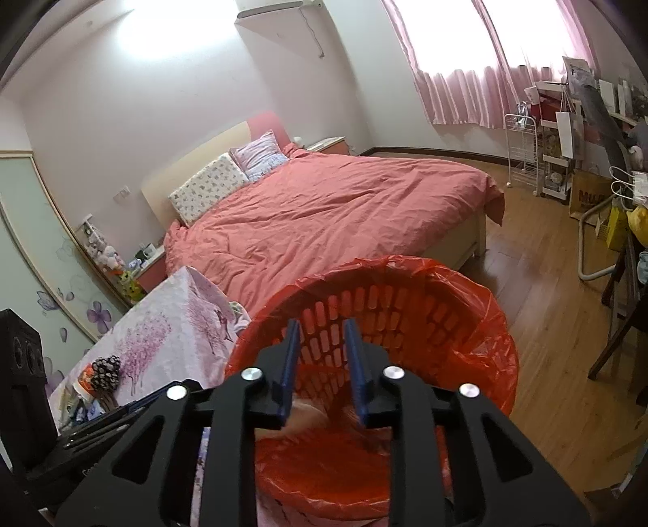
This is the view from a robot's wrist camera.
### Which is more close to camera, the surface at (318, 103) or the basket at pixel (465, 308)?
The basket at pixel (465, 308).

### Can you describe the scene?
A black gripper reaches toward a red basket lined with a plastic bag in a bedroom. Behind it is a bed with pink bedding and pillows, on a wood-look floor. Pink curtains hang at the window, and shelves and other items stand along the right side.

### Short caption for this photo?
Robot gripper over a lined basket in a bedroom

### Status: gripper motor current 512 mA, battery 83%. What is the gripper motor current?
512 mA

### Check: the bed at pixel (324, 211) nearer than 450 mm to camera?
No.

### In three-dimensional space, how far apart are the basket at pixel (465, 308) and the bed at pixel (324, 211) in mm? No need to be exact.
909 mm.

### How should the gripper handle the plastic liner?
Gently, to avoid snagging or tearing it

